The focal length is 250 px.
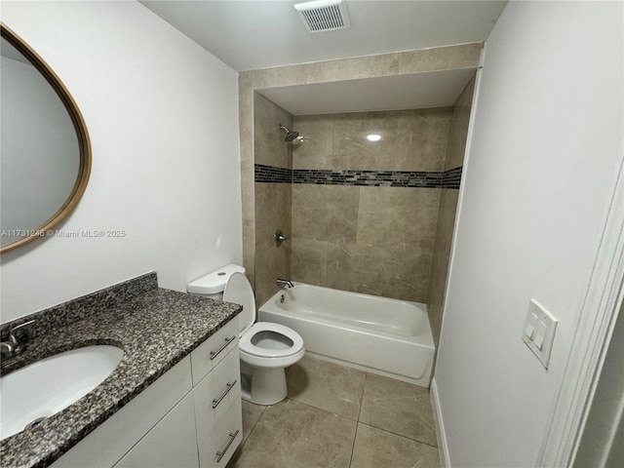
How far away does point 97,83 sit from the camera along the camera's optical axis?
3.39 feet

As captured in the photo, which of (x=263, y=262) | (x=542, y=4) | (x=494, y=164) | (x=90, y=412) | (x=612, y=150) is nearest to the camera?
(x=612, y=150)

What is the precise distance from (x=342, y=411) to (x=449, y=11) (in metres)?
2.30

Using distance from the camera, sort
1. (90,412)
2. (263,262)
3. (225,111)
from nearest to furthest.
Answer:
(90,412) < (225,111) < (263,262)

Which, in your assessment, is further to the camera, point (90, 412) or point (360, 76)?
point (360, 76)

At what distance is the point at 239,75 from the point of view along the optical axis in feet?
6.05

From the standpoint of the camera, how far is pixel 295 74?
1.69 meters

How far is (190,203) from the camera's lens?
1.53m

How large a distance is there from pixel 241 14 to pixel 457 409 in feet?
7.20

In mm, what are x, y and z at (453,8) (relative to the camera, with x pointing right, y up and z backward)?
(636, 1012, -1121)

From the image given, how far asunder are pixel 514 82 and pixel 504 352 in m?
0.98

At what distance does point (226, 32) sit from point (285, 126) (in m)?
1.03

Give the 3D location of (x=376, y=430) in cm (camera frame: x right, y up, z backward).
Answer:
(40, -121, -154)

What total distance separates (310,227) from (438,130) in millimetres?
1467

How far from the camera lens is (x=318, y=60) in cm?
162

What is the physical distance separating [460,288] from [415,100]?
147cm

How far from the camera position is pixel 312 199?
2604 mm

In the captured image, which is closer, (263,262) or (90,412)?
(90,412)

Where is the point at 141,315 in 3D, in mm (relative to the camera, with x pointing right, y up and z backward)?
(-745, -357, -1096)

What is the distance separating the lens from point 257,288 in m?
2.14

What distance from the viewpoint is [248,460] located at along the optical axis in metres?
1.35

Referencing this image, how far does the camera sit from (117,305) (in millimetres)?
1151
